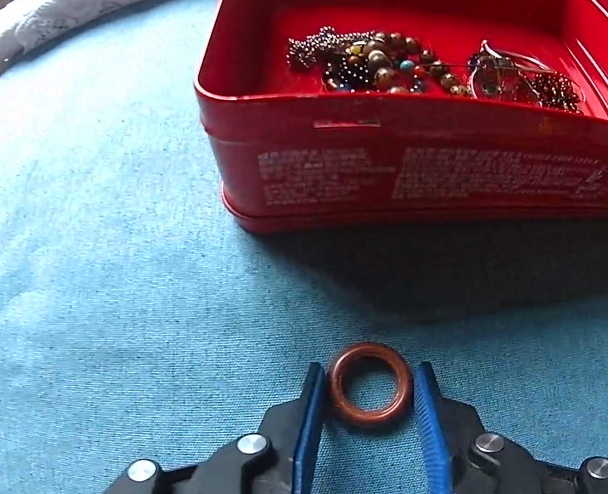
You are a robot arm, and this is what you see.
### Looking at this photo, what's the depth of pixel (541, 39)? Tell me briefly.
Pixel (541, 39) appears at a camera distance of 21.7 centimetres.

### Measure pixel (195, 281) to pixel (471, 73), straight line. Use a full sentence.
Pixel (471, 73) lies at a distance from pixel (195, 281) of about 17.2 centimetres.

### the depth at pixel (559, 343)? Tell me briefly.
The camera depth at pixel (559, 343) is 12.0 centimetres.

